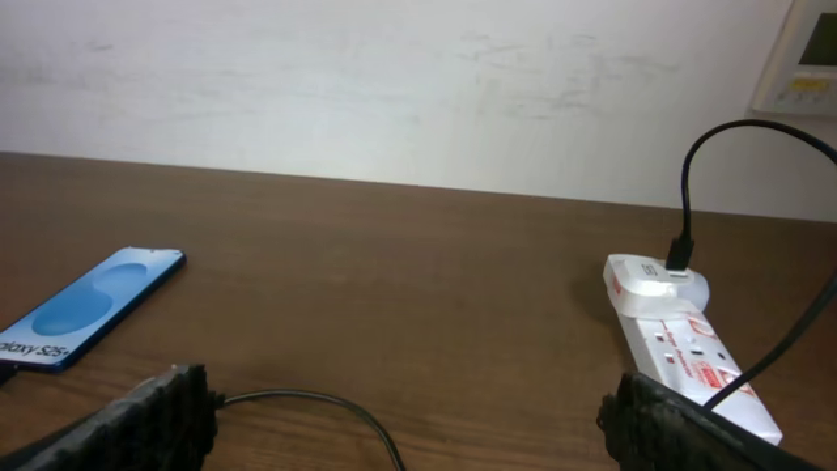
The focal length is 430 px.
Looking down the gripper's axis, the fingertips are behind the close phone by 19.5 cm.
The side-to-side move that centers the gripper on the close phone is 28.3 cm left.
